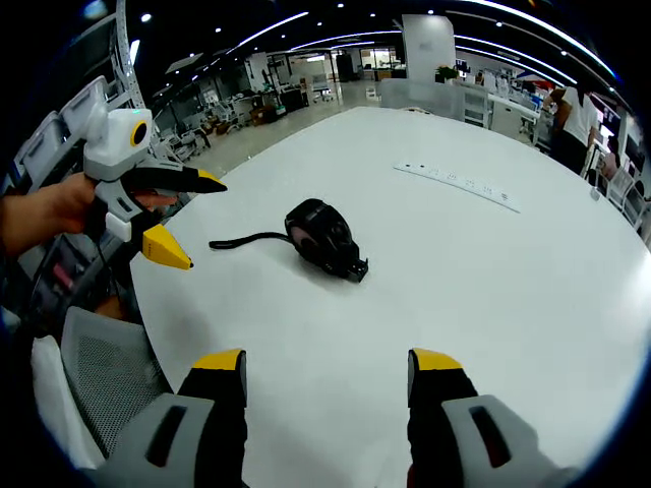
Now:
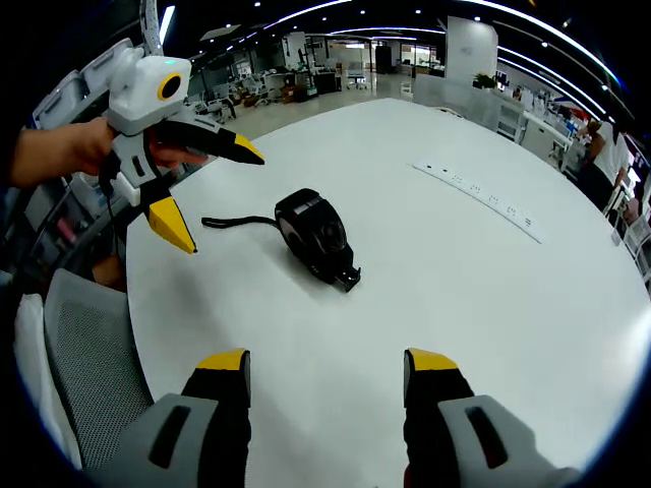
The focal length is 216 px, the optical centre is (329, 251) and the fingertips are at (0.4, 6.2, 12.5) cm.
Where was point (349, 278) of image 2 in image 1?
[359, 270]
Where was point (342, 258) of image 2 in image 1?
[350, 254]
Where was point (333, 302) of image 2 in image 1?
[347, 294]
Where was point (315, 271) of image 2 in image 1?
[329, 268]
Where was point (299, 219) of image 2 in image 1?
[311, 224]
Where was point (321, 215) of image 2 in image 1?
[329, 217]
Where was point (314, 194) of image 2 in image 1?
[319, 202]
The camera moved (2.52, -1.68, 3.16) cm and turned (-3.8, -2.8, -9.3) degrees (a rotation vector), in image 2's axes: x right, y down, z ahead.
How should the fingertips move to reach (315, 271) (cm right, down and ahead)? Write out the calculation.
In image 1: (329, 268)
Lens distortion: small
Corrected for the turn = (329, 268) rotated by (3.8, 2.8, 9.3) degrees = (338, 254)
Shift in x = 338 - 315 = 23 px
Pixels from centre = 338 - 329 = 9 px
Depth = (focal length * move right - pixels from centre * move ahead) / shift = (216 * 2.52 - 9 * 3.16) / 23 = (544.32 - 28.44) / 23 = 515.88 / 23 = 22.4 cm
Right of the camera = (x - centre x) * depth / focal length = (315 - 329) * 22.4 / 216 = -1.5 cm
Down from the camera = (y - centre y) * depth / focal length = (271 - 251) * 22.4 / 216 = 2.1 cm
From the fingertips = (right, down, depth) - fingertips = (-1.5, 2.1, 22.4) - (0.4, 6.2, 12.5) = (-1.9, -4.1, 9.9) cm
Between the fingers? no
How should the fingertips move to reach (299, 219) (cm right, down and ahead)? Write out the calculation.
In image 1: (311, 224)
Lens distortion: small
Corrected for the turn = (311, 224) rotated by (3.8, 2.8, 9.3) degrees = (327, 208)
Shift in x = 327 - 299 = 28 px
Pixels from centre = 327 - 329 = -2 px
Depth = (focal length * move right - pixels from centre * move ahead) / shift = (216 * 2.52 - (-2) * 3.16) / 28 = (544.32 - (-6.32)) / 28 = 550.64 / 28 = 19.7 cm
Right of the camera = (x - centre x) * depth / focal length = (299 - 329) * 19.7 / 216 = -2.7 cm
Down from the camera = (y - centre y) * depth / focal length = (219 - 251) * 19.7 / 216 = -2.9 cm
From the fingertips = (right, down, depth) - fingertips = (-2.7, -2.9, 19.7) - (0.4, 6.2, 12.5) = (-3.1, -9.1, 7.2) cm
Between the fingers? no
